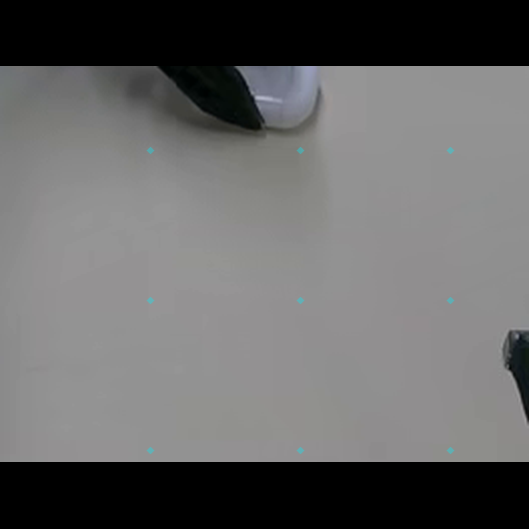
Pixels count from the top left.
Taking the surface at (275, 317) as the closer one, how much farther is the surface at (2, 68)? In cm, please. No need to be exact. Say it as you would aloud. Eight centimetres.
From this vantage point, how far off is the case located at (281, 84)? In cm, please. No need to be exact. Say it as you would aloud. Thirty-eight centimetres.
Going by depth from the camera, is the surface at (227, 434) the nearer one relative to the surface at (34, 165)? Yes.
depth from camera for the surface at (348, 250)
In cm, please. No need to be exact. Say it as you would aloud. Thirty-five centimetres.
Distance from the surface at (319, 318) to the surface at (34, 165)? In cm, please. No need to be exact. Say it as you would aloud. Fifteen centimetres.
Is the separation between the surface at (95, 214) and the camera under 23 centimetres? No.
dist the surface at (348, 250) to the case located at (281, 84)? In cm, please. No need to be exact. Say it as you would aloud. Nine centimetres.
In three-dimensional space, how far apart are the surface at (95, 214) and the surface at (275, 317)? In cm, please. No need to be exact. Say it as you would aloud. Nine centimetres.
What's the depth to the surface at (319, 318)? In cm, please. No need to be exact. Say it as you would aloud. Thirty-two centimetres.
